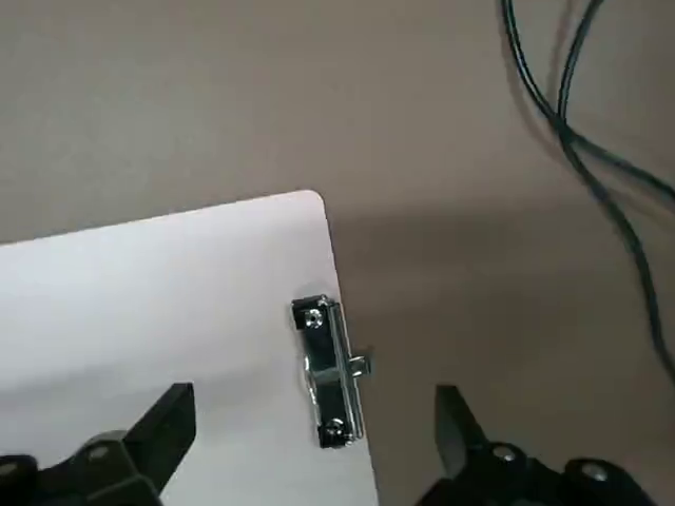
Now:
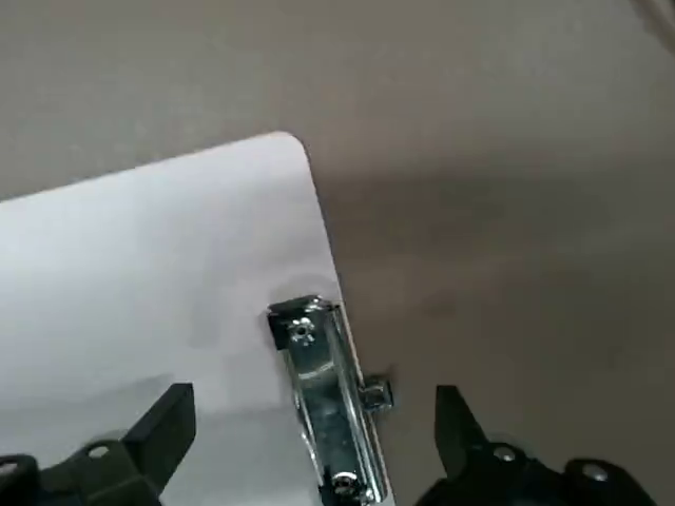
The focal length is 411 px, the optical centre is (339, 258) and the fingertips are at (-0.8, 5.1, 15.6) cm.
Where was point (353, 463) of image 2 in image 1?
[341, 412]
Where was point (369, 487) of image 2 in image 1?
[351, 430]
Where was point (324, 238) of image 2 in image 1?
[331, 259]
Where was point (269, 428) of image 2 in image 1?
[282, 384]
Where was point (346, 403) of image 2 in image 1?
[339, 369]
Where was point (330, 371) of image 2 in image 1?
[330, 346]
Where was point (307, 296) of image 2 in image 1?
[318, 295]
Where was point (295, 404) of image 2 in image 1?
[305, 367]
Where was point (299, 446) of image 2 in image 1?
[304, 398]
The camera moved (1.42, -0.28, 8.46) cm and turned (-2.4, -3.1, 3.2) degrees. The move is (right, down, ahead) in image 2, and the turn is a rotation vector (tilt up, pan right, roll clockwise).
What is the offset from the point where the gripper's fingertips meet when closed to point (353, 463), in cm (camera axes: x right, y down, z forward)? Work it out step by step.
In image 1: (341, 412)
Lens distortion: small
Without the rotation = (341, 412) rotated by (2.4, 3.1, -3.2) degrees = (371, 392)
Parallax in y = 392 − 463 = -71 px
Pixels from centre = 392 − 258 = 134 px
Depth = (focal length × move down − pixels from centre × move ahead) ÷ parallax = (411 × (-0.28) − 134 × 8.46) ÷ (-71) = (-115.08 − 1133.64) ÷ (-71) = -1248.72 ÷ (-71) = 17.6 cm
Right of the camera = (x − centre x) × depth ÷ focal length = (353 − 339) × 17.6 ÷ 411 = 0.6 cm
Down from the camera = (y − centre y) × depth ÷ focal length = (463 − 258) × 17.6 ÷ 411 = 8.8 cm
Offset = (right, down, depth) − fingertips = (0.6, 8.8, 17.6) − (-0.8, 5.1, 15.6) = (1.4, 3.7, 2.0) cm
Between the fingers? no
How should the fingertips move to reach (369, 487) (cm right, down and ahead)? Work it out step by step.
In image 1: (351, 430)
Lens distortion: small
Without the rotation = (351, 430) rotated by (2.4, 3.1, -3.2) degrees = (382, 409)
Parallax in y = 409 − 487 = -78 px
Pixels from centre = 409 − 258 = 151 px
Depth = (focal length × move down − pixels from centre × move ahead) ÷ parallax = (411 × (-0.28) − 151 × 8.46) ÷ (-78) = (-115.08 − 1277.46) ÷ (-78) = -1392.54 ÷ (-78) = 17.9 cm
Right of the camera = (x − centre x) × depth ÷ focal length = (369 − 339) × 17.9 ÷ 411 = 1.3 cm
Down from the camera = (y − centre y) × depth ÷ focal length = (487 − 258) × 17.9 ÷ 411 = 10.0 cm
Offset = (right, down, depth) − fingertips = (1.3, 10.0, 17.9) − (-0.8, 5.1, 15.6) = (2.1, 4.9, 2.3) cm
Between the fingers? no
